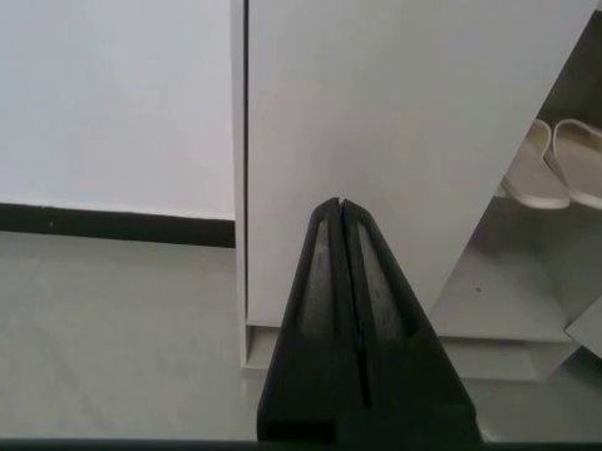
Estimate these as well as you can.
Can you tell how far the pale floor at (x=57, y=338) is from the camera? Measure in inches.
About 27.4 inches

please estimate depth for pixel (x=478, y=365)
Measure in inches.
About 29.0 inches

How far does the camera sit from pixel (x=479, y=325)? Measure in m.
About 0.638 metres

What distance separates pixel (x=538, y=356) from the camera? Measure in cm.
About 73.8 centimetres

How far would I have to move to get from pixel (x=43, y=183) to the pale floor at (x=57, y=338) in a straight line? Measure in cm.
About 28.9 centimetres

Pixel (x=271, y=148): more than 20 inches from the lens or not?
Nope

